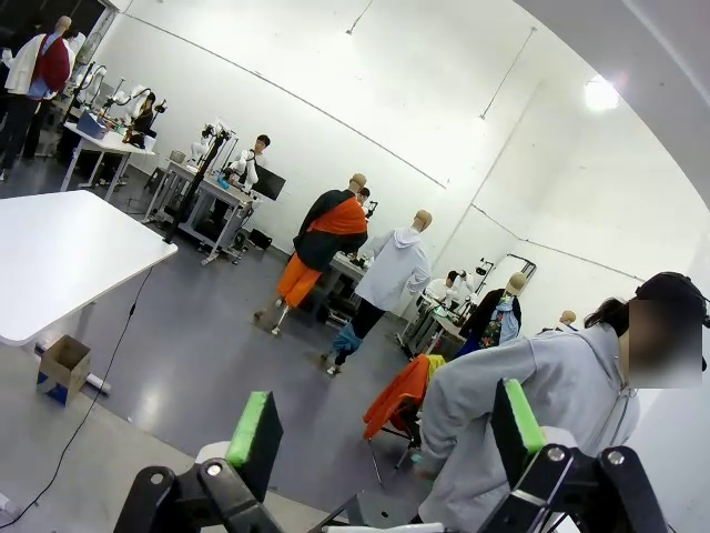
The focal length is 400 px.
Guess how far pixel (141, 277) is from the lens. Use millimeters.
3078 millimeters

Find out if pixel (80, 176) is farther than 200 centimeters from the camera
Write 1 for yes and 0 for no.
1

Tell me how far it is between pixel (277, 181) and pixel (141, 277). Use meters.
2.231 meters

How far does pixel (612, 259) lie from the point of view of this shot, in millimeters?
4061 millimeters

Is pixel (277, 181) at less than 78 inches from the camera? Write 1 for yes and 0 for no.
0

